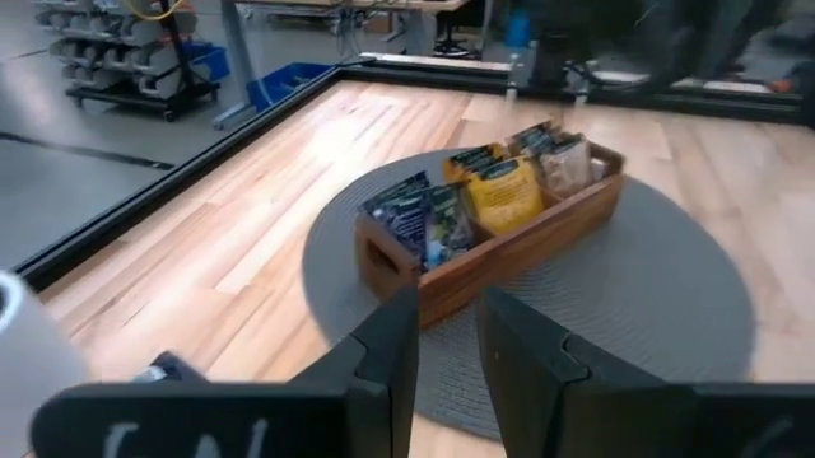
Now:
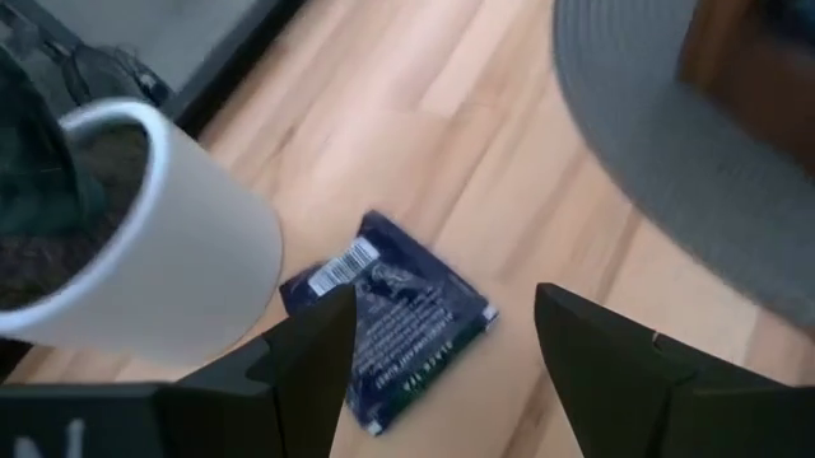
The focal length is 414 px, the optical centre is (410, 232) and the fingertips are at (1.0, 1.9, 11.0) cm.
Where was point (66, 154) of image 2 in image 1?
out of view
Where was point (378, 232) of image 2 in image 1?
[167, 364]
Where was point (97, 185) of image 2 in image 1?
out of view
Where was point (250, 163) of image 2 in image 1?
[75, 319]
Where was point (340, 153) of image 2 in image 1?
[151, 315]
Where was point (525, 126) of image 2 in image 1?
[279, 301]
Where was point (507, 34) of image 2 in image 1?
[281, 248]
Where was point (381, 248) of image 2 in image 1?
[167, 373]
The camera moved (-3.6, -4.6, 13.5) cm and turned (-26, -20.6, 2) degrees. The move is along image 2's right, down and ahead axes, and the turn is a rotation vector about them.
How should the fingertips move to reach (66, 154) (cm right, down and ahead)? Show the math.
In image 1: out of view, so can't triangulate
Depth: about 13.0 cm
Right of the camera: about -11.0 cm
Down from the camera: about -2.5 cm
Offset = (right, down, depth) - fingertips = (-11.0, -2.5, 13.0) - (1.0, 1.9, 11.0) = (-12.0, -4.4, 2.0) cm
Between the fingers? no
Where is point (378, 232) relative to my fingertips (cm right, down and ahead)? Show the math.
In image 1: (167, 364)
Lens distortion: small
With the camera's turn undone = (167, 364) rotated by (26, 20.6, -2) degrees = (346, 170)
Disparity in y = 170 - 232 = -62 px
Pixels from centre = 170 - 232 = -62 px
Depth = (focal length * move down - pixels from centre * move ahead) / disparity = (414 * (-4.6) - (-62) * 13.5) / (-62) = (-1904.4 - (-837)) / (-62) = -1067.4 / (-62) = 17.2 cm
Right of the camera = (x - centre x) * depth / focal length = (378 - 410) * 17.2 / 414 = -1.3 cm
Down from the camera = (y - centre y) * depth / focal length = (232 - 232) * 17.2 / 414 = 0.0 cm
Offset = (right, down, depth) - fingertips = (-1.3, 0.0, 17.2) - (1.0, 1.9, 11.0) = (-2.3, -1.9, 6.2) cm
Between the fingers? no
